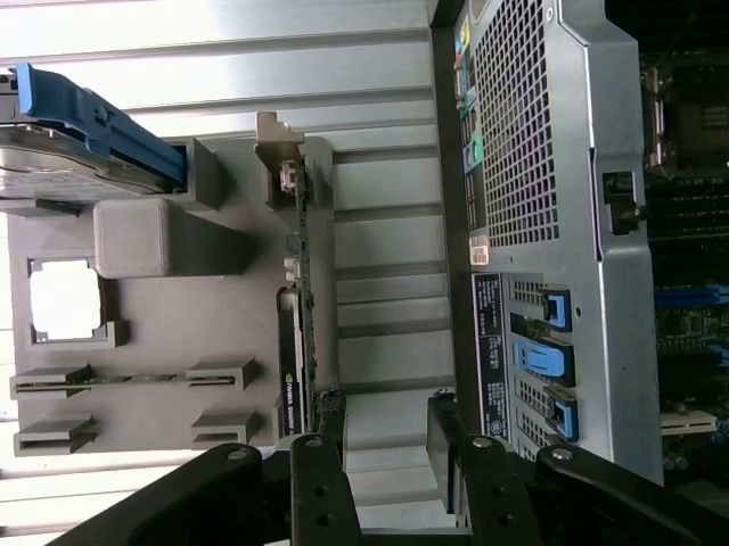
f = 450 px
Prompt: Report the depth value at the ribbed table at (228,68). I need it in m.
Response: ~0.303 m

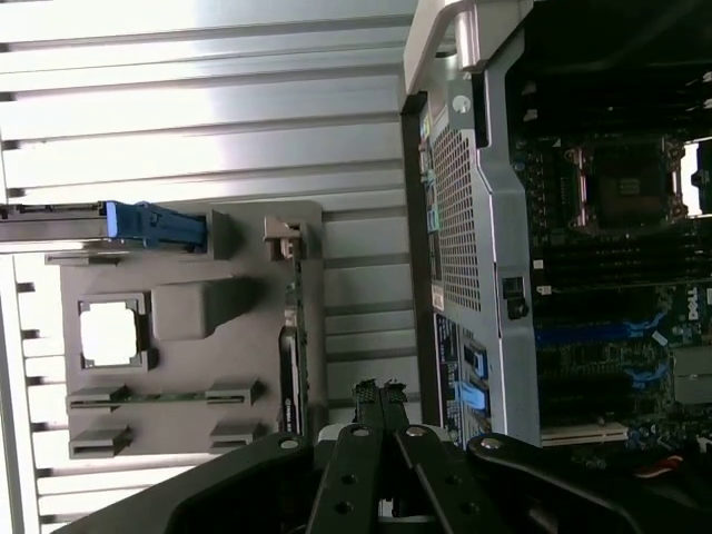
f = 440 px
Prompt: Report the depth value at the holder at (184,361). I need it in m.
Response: ~0.364 m

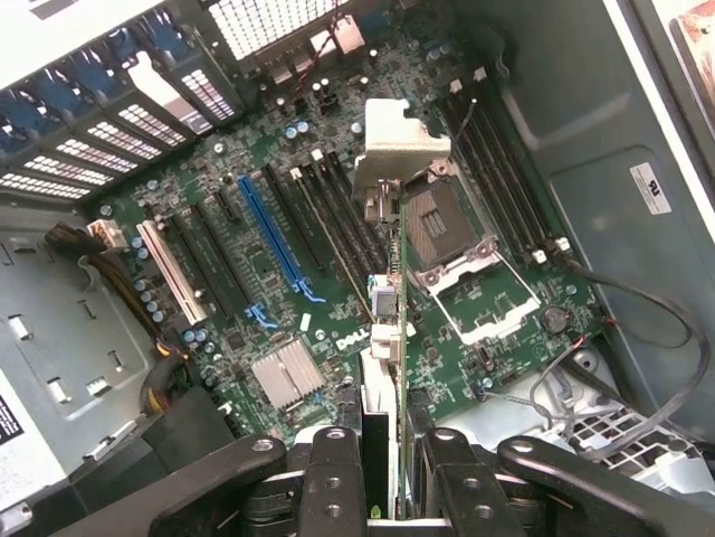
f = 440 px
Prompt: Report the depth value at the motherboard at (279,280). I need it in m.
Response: ~0.346 m

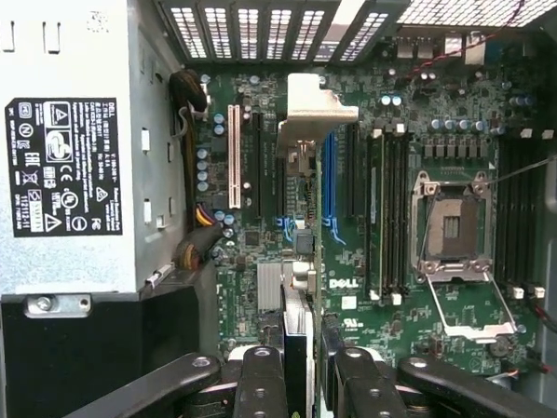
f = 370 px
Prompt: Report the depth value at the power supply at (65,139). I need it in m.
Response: ~0.170 m

